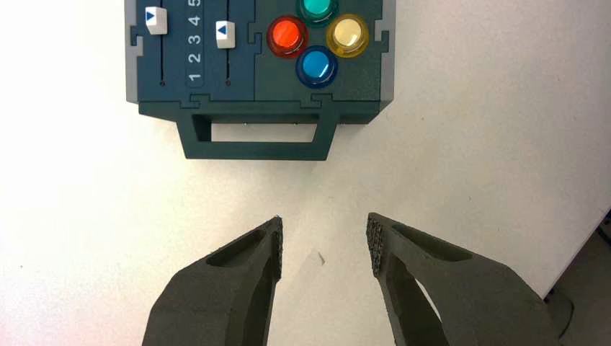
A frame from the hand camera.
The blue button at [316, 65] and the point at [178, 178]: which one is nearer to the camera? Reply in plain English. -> Comparing how far the blue button at [316, 65] and the point at [178, 178] are from the camera, the nearer is the blue button at [316, 65].
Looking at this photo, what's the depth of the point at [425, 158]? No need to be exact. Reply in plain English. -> From the viewpoint of this photo, the point at [425, 158] is 13 in away.
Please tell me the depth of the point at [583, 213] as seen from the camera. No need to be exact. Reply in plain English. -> The estimated depth of the point at [583, 213] from the camera is 12 in.
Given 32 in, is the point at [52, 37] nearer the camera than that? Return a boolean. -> true
